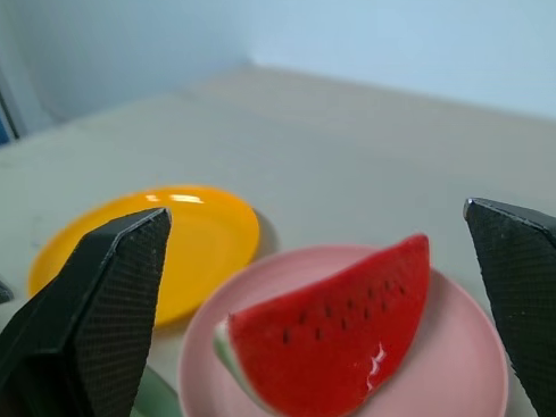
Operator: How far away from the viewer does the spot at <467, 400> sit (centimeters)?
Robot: 25.1 cm
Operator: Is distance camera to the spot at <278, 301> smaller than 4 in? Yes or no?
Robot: no
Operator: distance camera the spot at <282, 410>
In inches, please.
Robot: 9.2 in
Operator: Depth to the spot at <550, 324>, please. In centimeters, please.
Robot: 7.3 cm
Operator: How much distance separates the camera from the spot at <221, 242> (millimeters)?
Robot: 407 mm
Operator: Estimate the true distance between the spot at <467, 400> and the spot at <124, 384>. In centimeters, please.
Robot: 23.3 cm
